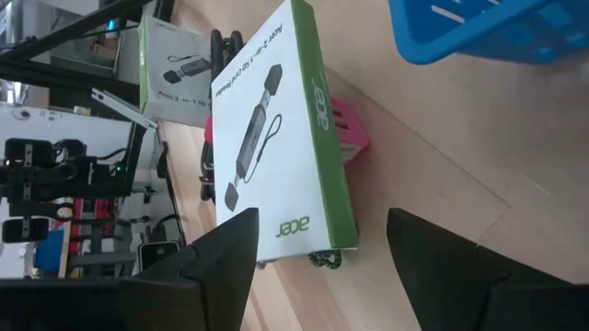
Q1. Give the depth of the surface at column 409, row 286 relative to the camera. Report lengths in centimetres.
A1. 9.0

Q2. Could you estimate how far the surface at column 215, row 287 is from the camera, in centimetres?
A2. 6.6

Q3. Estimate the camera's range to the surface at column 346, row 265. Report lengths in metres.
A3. 0.160

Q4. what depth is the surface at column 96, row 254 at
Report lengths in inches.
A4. 122.3

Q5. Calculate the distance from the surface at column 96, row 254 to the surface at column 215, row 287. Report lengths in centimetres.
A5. 378.2

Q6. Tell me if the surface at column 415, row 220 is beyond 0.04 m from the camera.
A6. Yes.

